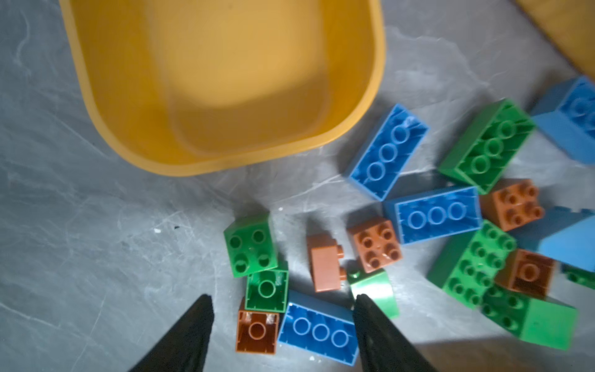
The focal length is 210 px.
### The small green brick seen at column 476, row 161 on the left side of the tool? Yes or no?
no

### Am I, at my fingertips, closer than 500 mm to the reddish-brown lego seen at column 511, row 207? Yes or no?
yes

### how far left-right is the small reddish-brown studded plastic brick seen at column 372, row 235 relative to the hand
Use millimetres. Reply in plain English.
I'd say 70 mm to the right.

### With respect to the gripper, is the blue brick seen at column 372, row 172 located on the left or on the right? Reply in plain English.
The blue brick seen at column 372, row 172? right.

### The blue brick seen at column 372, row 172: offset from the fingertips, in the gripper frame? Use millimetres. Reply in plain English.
The gripper should go 71 mm to the right, 23 mm up and 92 mm forward.

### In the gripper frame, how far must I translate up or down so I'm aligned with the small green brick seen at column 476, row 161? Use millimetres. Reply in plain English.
Go 31 mm up.

